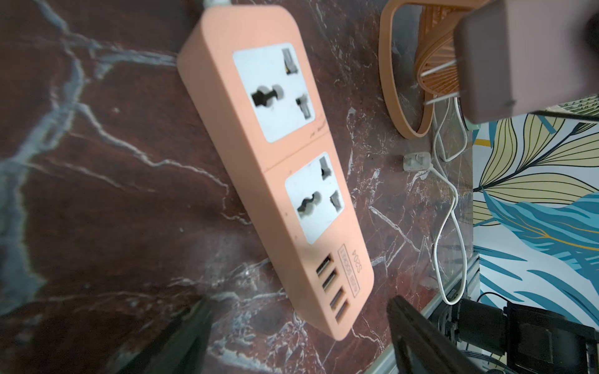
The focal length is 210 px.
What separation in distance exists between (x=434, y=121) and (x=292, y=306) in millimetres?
330

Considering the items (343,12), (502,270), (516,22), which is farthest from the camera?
(502,270)

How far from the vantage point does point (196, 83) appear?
3.39 inches

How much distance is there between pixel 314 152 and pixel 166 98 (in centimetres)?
6.9

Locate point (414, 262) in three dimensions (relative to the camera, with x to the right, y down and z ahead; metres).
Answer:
(0.150, 0.092, 0.271)

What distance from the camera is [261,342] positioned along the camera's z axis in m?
0.119

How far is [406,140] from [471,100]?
7.12 inches

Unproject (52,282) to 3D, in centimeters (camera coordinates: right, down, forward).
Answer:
(-7.9, 2.9, 6.7)

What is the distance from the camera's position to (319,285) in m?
0.107

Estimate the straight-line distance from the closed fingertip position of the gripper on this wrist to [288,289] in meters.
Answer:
0.030

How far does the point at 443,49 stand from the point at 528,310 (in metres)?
0.350

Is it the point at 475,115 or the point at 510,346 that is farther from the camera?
the point at 510,346

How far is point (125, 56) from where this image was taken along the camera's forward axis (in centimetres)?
8.0

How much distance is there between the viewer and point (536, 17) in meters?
0.073

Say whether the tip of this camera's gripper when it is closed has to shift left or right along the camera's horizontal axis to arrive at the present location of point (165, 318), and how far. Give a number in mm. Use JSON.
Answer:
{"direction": "left", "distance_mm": 56}

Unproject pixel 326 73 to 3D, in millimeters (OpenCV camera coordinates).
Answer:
(21, -80, 159)

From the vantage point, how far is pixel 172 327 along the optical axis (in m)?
0.074

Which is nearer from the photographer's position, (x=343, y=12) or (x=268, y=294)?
(x=268, y=294)

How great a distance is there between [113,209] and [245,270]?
0.063 meters

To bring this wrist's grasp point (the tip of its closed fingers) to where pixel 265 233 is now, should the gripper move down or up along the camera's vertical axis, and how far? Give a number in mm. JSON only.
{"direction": "up", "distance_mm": 27}

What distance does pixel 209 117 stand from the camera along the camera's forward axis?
0.092 metres

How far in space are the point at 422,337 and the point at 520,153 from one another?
0.706m

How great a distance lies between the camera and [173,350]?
0.222 ft

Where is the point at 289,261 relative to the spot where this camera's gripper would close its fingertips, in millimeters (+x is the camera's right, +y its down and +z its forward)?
(-4, -15, 11)

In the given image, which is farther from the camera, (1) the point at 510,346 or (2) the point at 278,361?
(1) the point at 510,346

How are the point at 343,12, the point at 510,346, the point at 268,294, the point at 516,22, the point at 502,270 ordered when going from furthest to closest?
the point at 502,270
the point at 510,346
the point at 343,12
the point at 268,294
the point at 516,22

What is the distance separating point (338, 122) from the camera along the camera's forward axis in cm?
16.8
